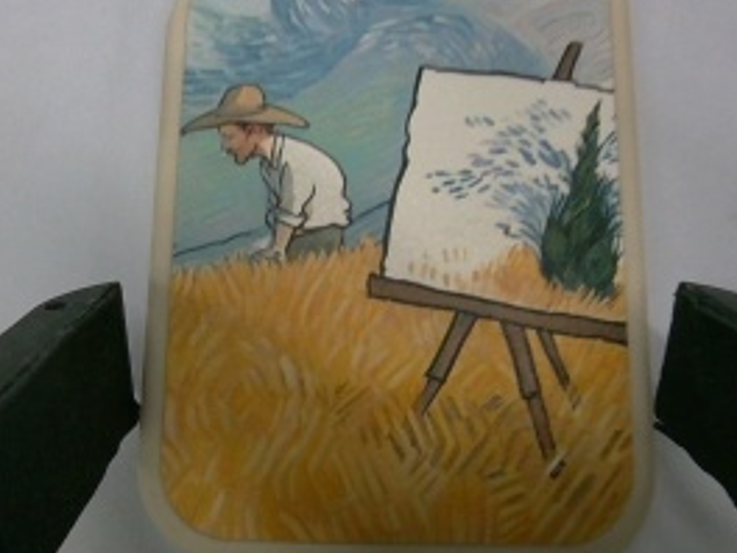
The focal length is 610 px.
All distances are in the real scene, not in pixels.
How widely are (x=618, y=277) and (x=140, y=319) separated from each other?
0.265 feet

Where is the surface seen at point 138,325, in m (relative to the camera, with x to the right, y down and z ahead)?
(-0.040, 0.009, 0.104)

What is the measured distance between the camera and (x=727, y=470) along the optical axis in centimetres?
8.0

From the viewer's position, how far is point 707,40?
120 mm

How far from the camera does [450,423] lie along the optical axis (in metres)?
0.094

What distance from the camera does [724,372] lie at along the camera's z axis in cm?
7.9

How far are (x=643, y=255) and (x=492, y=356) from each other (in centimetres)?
3.1

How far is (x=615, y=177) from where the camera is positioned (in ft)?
0.334

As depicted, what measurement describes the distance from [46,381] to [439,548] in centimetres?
6.1

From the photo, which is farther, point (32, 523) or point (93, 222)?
point (93, 222)

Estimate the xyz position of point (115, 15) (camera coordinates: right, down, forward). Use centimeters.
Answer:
(-4.8, -5.0, 11.2)

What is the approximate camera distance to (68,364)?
7.1 cm

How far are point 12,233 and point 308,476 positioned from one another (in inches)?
2.68

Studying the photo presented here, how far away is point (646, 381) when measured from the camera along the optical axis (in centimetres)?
9.7

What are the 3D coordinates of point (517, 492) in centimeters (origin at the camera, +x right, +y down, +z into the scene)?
(2.3, 3.3, 9.4)

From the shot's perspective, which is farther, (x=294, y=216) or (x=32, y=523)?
(x=294, y=216)

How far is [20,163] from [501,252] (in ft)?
0.285

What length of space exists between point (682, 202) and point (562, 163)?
0.030 metres

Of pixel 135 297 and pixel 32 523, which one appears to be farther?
pixel 135 297

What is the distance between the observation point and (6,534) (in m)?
0.060

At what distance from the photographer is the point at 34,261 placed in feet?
0.346
